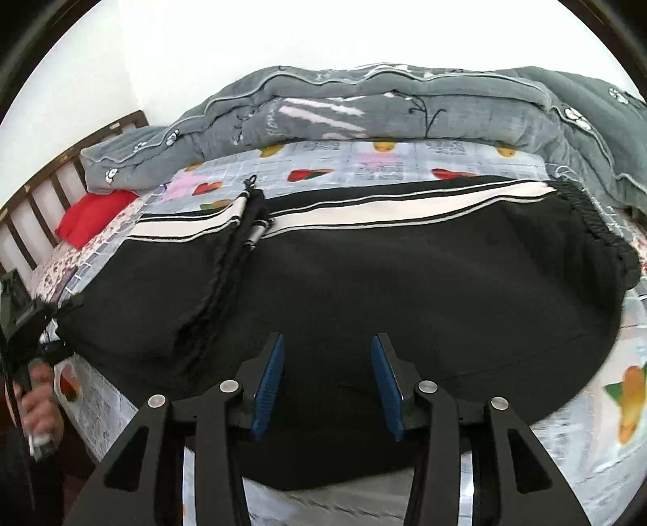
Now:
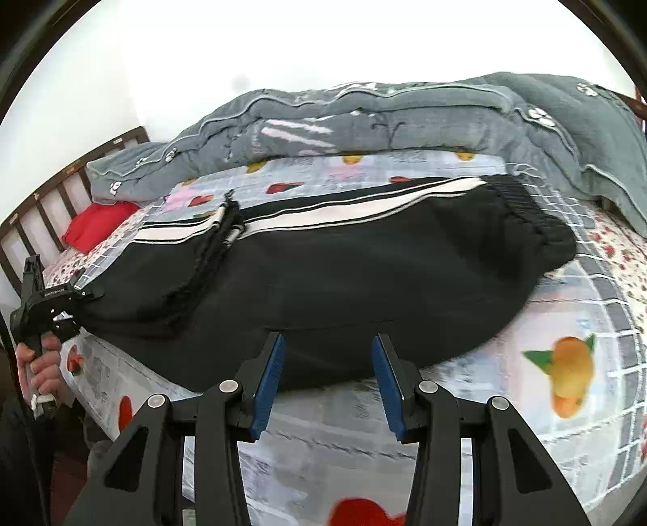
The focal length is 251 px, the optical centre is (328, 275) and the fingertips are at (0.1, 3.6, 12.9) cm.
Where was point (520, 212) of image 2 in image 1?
[596, 230]
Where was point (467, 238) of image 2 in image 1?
[546, 254]
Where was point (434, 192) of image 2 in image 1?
[503, 195]
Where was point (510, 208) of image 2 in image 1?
[586, 224]
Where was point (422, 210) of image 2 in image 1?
[495, 215]
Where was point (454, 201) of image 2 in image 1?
[528, 209]
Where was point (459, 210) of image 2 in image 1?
[535, 220]
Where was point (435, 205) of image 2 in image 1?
[509, 211]
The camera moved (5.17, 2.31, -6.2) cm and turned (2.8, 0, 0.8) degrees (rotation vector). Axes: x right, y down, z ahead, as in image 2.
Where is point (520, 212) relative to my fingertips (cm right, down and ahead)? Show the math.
In image 1: (596, 230)
Lens distortion: too large to triangulate
Estimated depth ~ 18.0 cm
Right of the camera ~ 18.3 cm
Down from the camera ~ -6.0 cm
From the fingertips = (right, down, depth) - fingertips = (18.3, -6.0, 18.0) - (0.1, 3.6, 12.9) = (18.2, -9.6, 5.1) cm
Would closing now pinch that exact spot? no
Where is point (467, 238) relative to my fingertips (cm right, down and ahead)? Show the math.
In image 1: (546, 254)
Lens distortion: too large to triangulate
Estimated depth ~ 20.6 cm
Right of the camera ~ 13.0 cm
Down from the camera ~ -3.4 cm
From the fingertips = (right, down, depth) - fingertips = (13.0, -3.4, 20.6) - (0.1, 3.6, 12.9) = (12.9, -7.0, 7.7) cm
Would closing now pinch that exact spot? no
